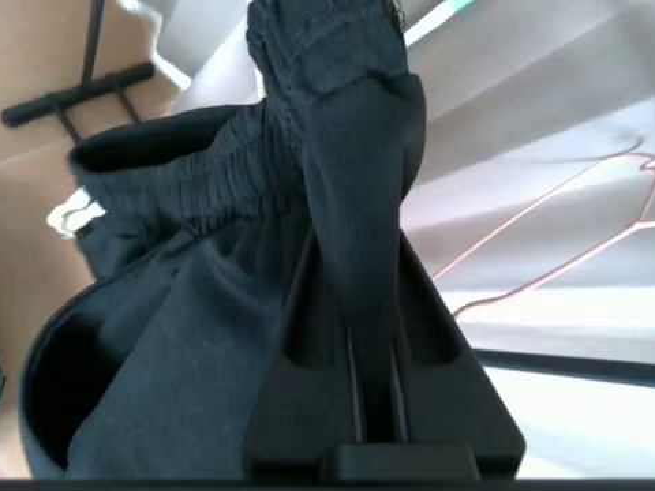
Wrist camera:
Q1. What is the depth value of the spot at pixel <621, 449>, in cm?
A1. 61.7 cm

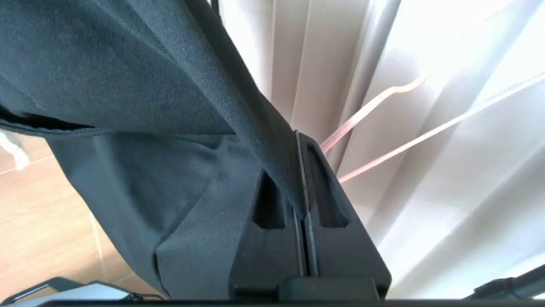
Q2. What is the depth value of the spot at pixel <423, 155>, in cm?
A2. 56.1 cm

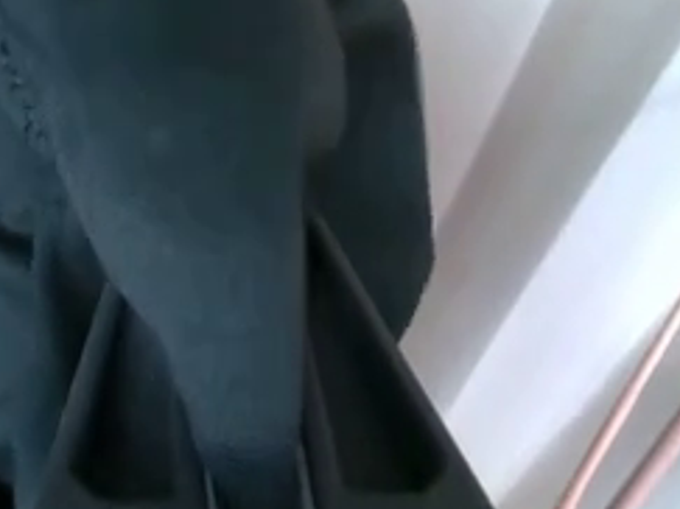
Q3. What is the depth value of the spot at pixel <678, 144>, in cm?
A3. 57.1 cm

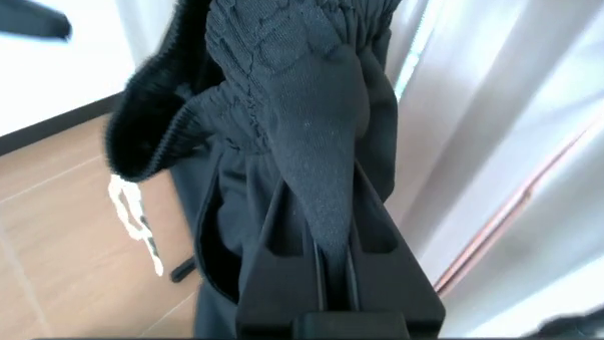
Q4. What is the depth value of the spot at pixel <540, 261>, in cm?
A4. 57.4 cm

